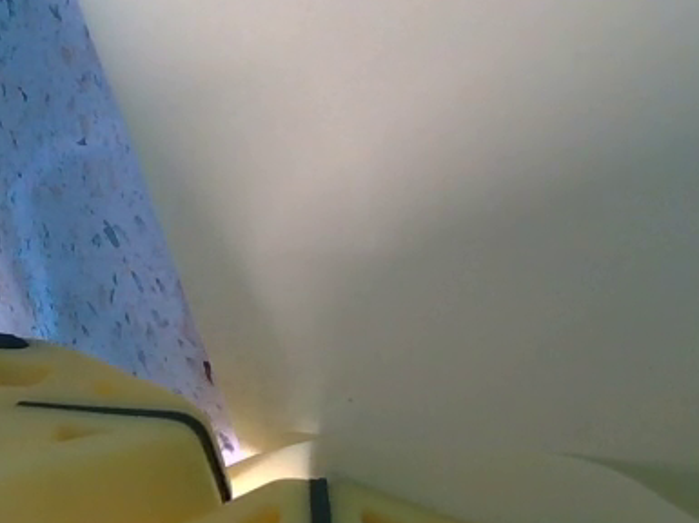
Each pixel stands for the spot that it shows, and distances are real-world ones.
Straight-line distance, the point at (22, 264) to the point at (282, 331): 8cm.
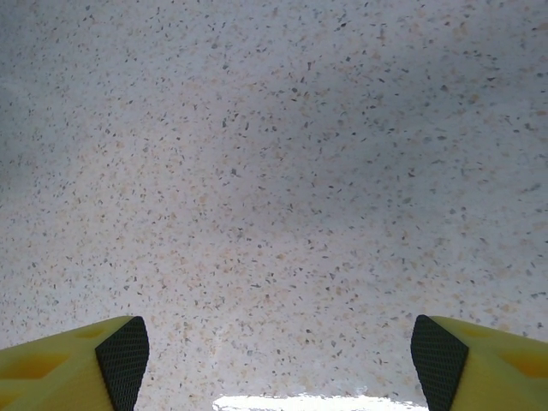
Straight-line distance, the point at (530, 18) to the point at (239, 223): 17cm.
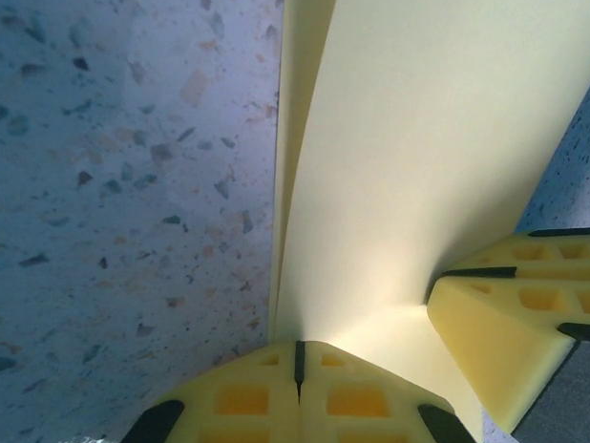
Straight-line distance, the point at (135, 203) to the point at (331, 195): 4cm.
